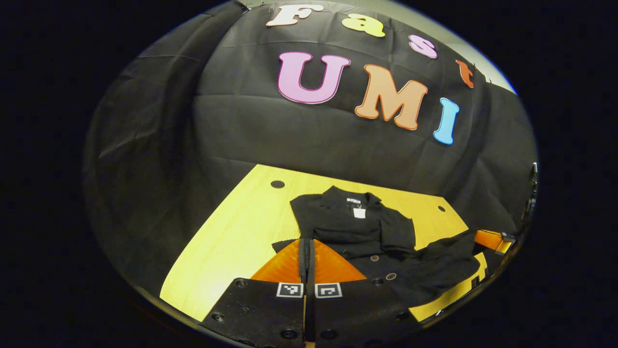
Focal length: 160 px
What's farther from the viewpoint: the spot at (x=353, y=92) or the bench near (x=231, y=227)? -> The spot at (x=353, y=92).
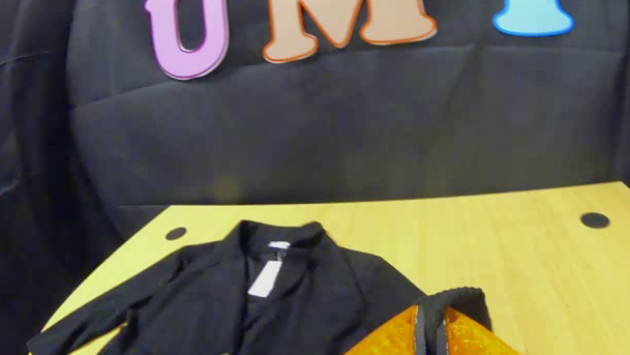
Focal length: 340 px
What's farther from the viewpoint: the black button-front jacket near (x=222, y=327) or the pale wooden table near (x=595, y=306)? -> The black button-front jacket.
